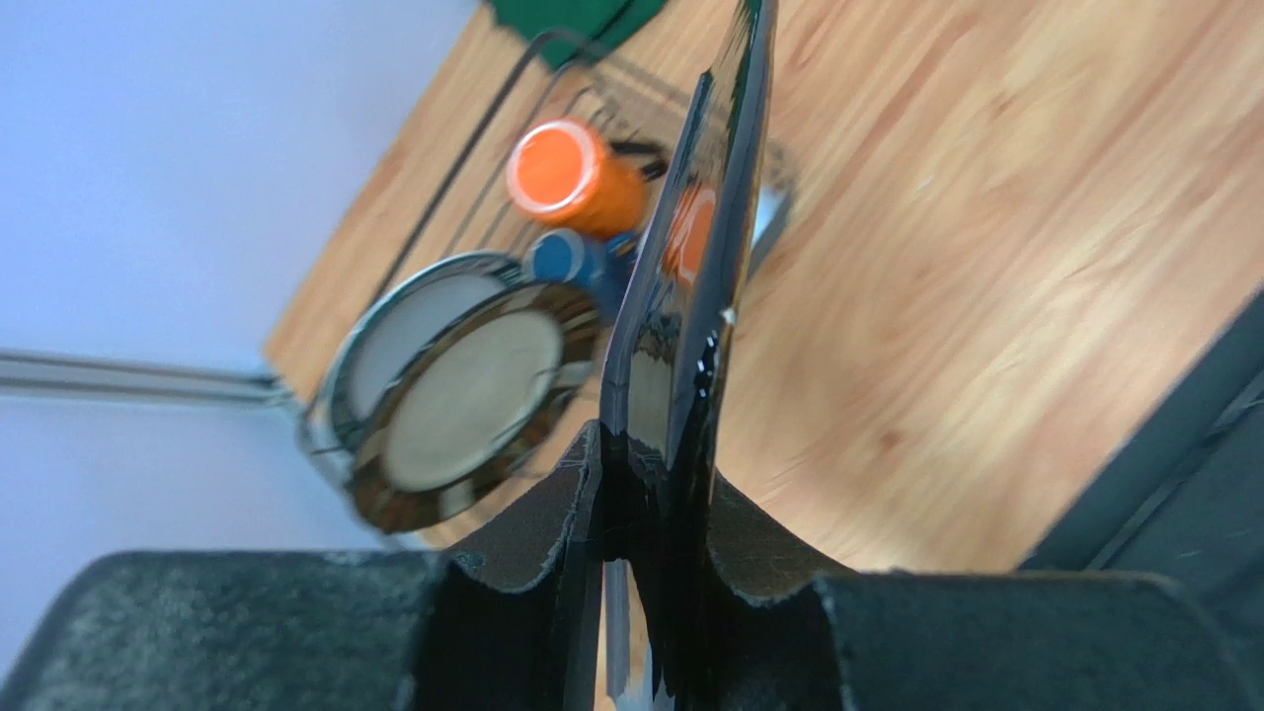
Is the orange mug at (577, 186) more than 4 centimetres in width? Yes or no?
yes
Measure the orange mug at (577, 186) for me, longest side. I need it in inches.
I'd say 4.5 inches.
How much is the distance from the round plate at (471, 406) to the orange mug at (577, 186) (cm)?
Roughly 18.1 centimetres.
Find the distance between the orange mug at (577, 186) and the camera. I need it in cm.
Roughly 47.9 centimetres from the viewpoint.
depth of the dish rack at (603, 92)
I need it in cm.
It's roughly 60.7 centimetres from the lens.
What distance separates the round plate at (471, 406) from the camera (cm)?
Estimated at 47.2 centimetres.
